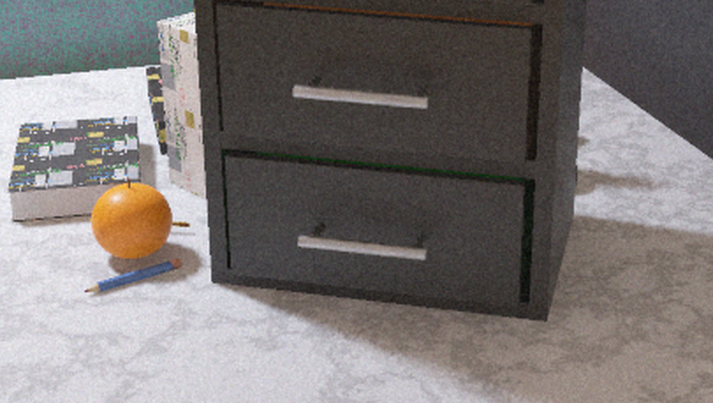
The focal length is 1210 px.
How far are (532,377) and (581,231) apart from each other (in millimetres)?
276

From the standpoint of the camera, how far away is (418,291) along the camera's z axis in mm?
1092

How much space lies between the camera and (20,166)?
132.7 cm

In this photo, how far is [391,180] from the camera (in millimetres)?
1052

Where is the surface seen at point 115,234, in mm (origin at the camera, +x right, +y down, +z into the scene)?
(-224, 30, 1170)

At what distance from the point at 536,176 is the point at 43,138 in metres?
0.626

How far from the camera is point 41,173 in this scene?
4.298 ft

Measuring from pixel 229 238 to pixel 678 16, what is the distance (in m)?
0.765

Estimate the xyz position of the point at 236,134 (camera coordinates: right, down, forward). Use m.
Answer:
(-0.104, -0.059, 1.075)

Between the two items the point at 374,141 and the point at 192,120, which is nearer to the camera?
the point at 374,141

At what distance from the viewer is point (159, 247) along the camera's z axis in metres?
1.198

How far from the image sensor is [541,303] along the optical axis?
3.534 feet

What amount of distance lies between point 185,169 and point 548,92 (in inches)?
19.15

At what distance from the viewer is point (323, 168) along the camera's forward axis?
41.95 inches

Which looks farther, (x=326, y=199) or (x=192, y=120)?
(x=192, y=120)

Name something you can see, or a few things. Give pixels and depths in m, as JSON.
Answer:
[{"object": "book", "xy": [71, 166], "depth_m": 1.326}, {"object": "pencil", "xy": [134, 275], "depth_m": 1.162}]

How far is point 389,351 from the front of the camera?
3.437ft
